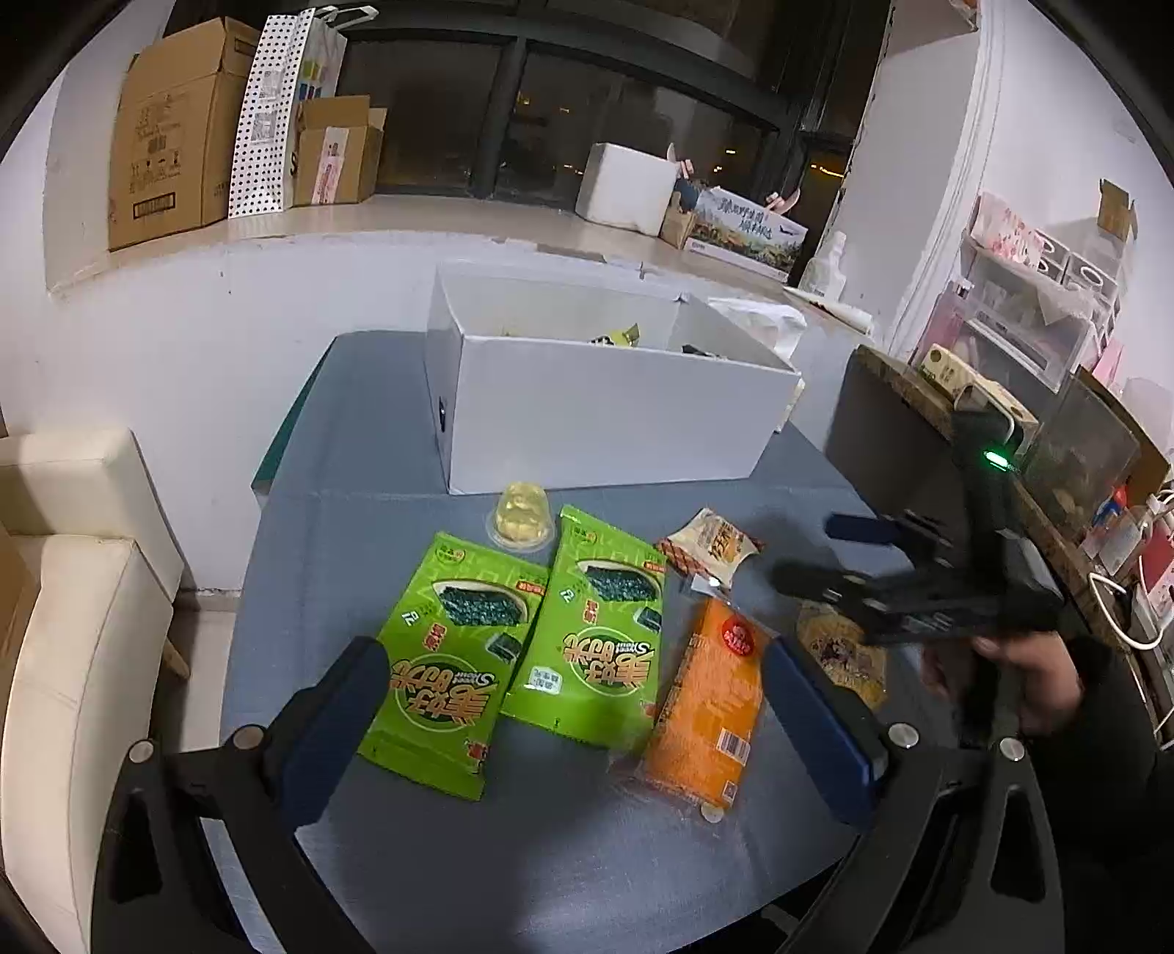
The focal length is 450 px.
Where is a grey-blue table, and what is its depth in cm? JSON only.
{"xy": [551, 845], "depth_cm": 16.0}
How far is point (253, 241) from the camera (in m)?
0.35
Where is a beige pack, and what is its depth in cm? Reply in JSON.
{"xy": [710, 547], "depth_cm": 30.7}
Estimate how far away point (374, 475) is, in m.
0.30
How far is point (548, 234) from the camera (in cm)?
54.7
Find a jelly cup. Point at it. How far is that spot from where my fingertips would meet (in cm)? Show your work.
Where the fingertips would meet: pixel (577, 626), depth ≈ 13.1 cm
Jelly cup: pixel (519, 518), depth ≈ 28.1 cm
Forward = object depth − fingertip depth = 28.1 − 13.1 = 15.0 cm
Right of the fingertips ≈ -3.6 cm
Down from the fingertips ≈ -2.9 cm
Distance = √(forward² + right² + down²) = √(15.0² + (-3.6)² + (-2.9)²) = 15.7 cm
